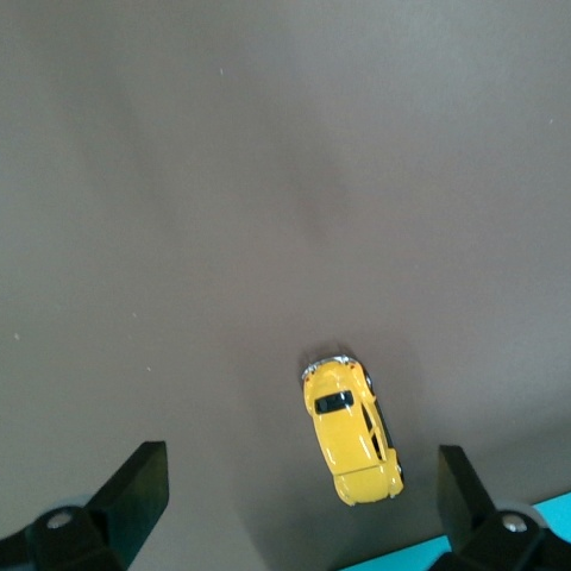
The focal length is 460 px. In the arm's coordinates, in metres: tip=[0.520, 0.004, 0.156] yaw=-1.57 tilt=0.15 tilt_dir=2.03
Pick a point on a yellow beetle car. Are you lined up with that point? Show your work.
Yellow beetle car: pixel (359, 452)
Spot straight below the gripper: (349, 332)
Offset right in the picture ≈ 0.009 m
Offset up in the picture ≈ -0.073 m
Picture right, in the arm's axes = (cos(yaw), sin(yaw)) = (cos(-1.57), sin(-1.57)) = (0.001, -1.000)
Picture up, in the arm's axes = (-sin(yaw), cos(yaw)) = (1.000, 0.001)
Move = offset right × picture right + offset up × picture up = 0.009 × (0.001, -1.000) + (-0.073) × (1.000, 0.001) = (-0.073, -0.009) m
Goal = tip + move = (0.520, 0.004) + (-0.073, -0.009) = (0.447, -0.005) m
Length of the move = √((-0.073)² + (-0.009)²) = 0.074 m
Lined up (within 0.02 m)? 0.074 ≥ 0.02, so no
